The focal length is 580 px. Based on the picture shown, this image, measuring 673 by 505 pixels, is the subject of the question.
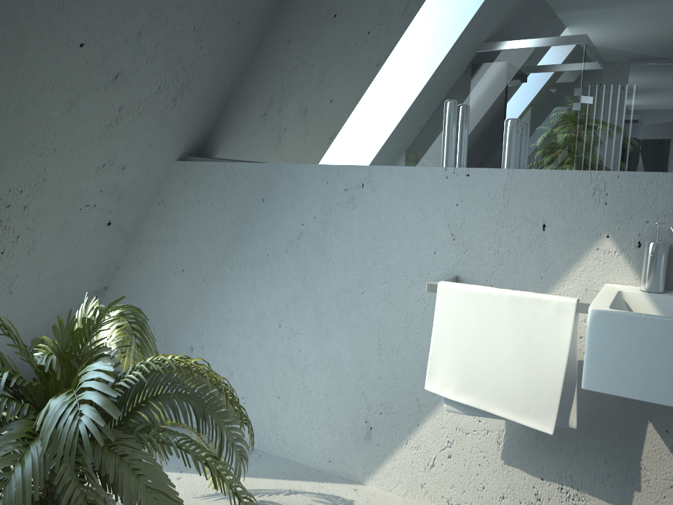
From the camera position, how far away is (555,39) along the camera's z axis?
1.86 meters

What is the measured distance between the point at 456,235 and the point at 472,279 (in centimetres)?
16

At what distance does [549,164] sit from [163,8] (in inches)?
54.9

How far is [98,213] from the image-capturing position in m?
2.47

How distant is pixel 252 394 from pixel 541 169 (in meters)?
1.49

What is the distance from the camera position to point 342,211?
2.18m

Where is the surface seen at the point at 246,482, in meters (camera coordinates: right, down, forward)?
(-0.35, 0.89, 2.25)

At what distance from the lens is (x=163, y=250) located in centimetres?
269

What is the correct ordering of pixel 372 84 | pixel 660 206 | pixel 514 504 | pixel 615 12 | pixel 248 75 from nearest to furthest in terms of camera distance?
pixel 660 206 < pixel 615 12 < pixel 514 504 < pixel 372 84 < pixel 248 75

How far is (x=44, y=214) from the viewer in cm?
225

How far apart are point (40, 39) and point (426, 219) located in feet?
4.38

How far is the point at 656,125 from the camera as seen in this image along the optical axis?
5.72 feet

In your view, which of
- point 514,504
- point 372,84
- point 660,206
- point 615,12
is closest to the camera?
point 660,206

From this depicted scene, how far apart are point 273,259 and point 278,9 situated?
3.34 feet

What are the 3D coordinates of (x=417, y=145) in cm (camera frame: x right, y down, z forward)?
(30, -39, 213)

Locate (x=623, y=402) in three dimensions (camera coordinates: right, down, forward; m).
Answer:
(0.87, 0.45, 1.76)

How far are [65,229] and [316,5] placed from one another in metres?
1.36

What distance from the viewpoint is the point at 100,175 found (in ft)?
7.60

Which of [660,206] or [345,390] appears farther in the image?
[345,390]

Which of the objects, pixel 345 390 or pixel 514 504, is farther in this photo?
pixel 345 390

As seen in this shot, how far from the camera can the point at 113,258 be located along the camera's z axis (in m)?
2.77

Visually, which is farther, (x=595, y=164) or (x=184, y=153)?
(x=184, y=153)

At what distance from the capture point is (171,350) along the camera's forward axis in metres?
2.73
